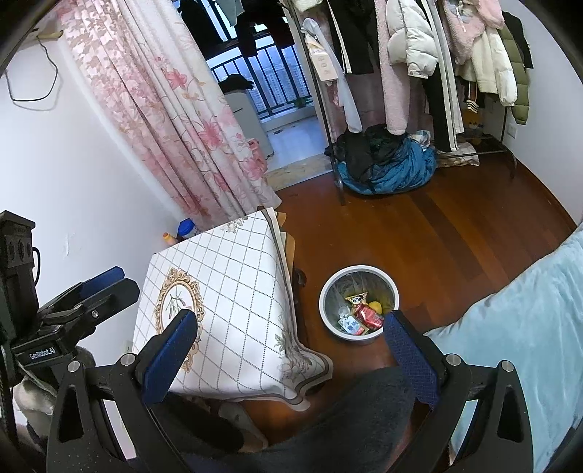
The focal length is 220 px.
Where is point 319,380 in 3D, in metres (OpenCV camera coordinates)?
(0.083, 0.371, 0.548)

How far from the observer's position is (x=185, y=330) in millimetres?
95

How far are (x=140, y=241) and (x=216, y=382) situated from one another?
104.6 cm

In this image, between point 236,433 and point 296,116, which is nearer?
point 236,433

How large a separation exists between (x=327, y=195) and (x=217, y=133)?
75.7cm

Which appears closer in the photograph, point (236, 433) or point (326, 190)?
point (236, 433)

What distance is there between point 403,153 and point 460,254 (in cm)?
59.7

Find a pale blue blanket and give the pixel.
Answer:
[510,328]

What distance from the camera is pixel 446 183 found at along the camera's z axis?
111.0 centimetres

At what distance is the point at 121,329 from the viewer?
80.5cm

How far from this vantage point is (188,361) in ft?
1.674

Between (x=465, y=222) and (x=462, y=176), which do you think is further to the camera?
(x=462, y=176)

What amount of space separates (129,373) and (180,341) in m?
0.033

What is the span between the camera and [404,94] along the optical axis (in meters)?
0.790

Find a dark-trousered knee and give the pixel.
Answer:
(328, 415)

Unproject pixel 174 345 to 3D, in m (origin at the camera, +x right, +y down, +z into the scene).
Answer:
(-0.051, 0.044, 0.084)

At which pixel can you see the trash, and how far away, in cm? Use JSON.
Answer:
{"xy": [361, 315], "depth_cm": 73.3}

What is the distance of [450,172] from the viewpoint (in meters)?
1.147

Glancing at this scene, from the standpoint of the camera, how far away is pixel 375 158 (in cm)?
103.7

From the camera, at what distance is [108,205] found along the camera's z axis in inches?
36.39
